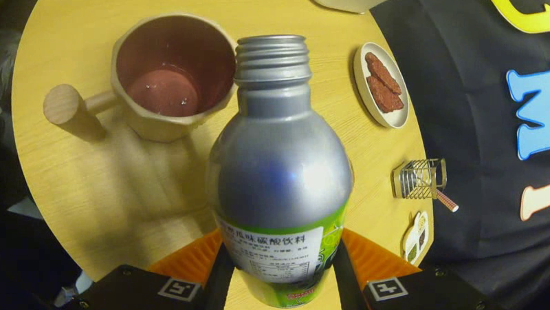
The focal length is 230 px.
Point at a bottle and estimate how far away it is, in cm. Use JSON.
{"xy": [281, 160], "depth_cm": 7.3}
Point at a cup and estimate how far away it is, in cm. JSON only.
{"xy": [174, 74], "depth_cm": 19.3}
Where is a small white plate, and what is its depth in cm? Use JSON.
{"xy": [361, 85], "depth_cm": 36.9}
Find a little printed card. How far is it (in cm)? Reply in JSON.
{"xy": [416, 236], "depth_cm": 43.6}
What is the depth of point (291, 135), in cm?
7.6
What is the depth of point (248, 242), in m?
0.08
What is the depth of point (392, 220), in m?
0.39
